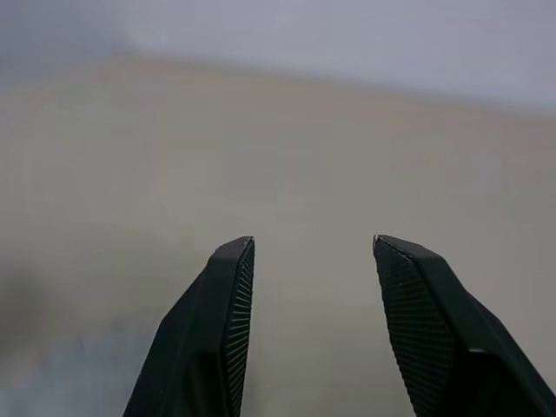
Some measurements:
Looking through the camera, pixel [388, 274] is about 4 in away.
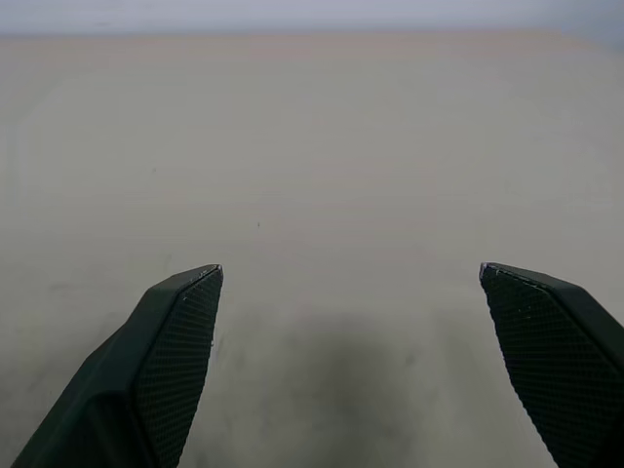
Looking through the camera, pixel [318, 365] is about 5 in away.
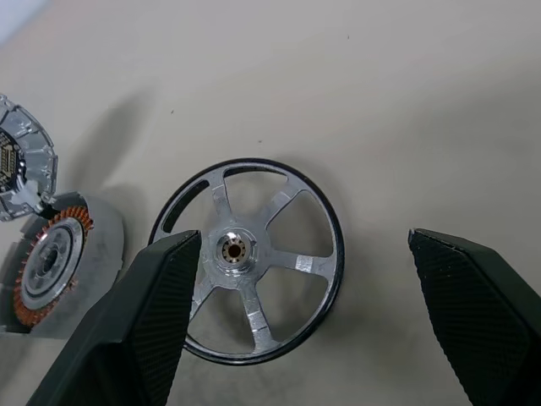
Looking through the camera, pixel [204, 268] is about 5 in away.
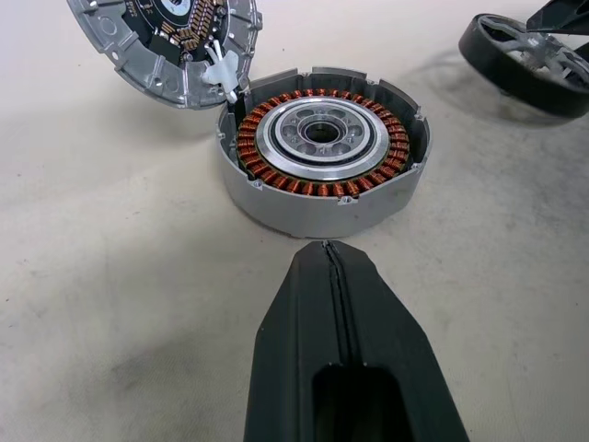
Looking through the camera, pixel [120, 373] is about 4 in away.
